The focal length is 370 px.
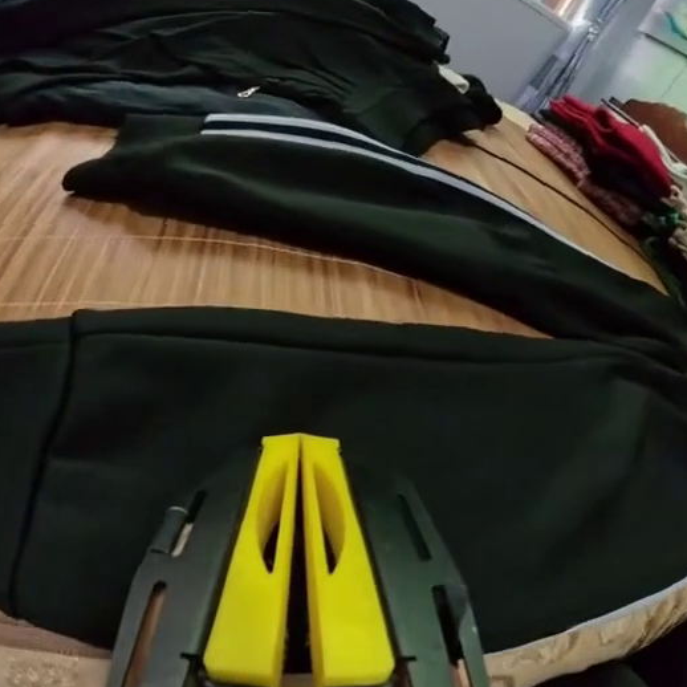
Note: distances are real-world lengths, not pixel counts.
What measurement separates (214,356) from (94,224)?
0.170 m

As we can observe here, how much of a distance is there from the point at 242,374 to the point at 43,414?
0.106 m

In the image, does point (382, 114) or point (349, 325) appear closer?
point (349, 325)

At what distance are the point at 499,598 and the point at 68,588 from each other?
0.702 ft

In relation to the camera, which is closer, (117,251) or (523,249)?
(117,251)

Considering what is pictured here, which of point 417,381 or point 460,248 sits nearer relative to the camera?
point 417,381

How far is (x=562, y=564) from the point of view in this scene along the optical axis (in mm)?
186

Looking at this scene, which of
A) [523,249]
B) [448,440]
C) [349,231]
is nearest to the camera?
[448,440]

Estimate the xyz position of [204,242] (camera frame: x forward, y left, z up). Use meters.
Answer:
(0.269, 0.100, 0.079)

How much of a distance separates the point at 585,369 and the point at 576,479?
0.446 ft

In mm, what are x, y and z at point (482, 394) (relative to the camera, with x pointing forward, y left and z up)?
(249, -95, -31)

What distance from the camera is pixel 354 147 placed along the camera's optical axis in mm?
369

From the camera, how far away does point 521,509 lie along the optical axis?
202mm

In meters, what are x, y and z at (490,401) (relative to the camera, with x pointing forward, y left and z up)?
(0.248, -0.101, -0.035)

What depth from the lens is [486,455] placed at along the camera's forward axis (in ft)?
0.716

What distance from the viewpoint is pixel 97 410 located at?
0.509 feet

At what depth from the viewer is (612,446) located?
0.904 feet

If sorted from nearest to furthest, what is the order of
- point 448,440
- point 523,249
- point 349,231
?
point 448,440 → point 349,231 → point 523,249

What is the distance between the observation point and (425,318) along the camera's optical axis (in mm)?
294

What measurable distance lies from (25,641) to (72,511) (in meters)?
0.066

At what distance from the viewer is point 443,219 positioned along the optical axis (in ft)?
1.201

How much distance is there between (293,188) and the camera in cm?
31.8

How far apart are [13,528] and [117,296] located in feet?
0.498
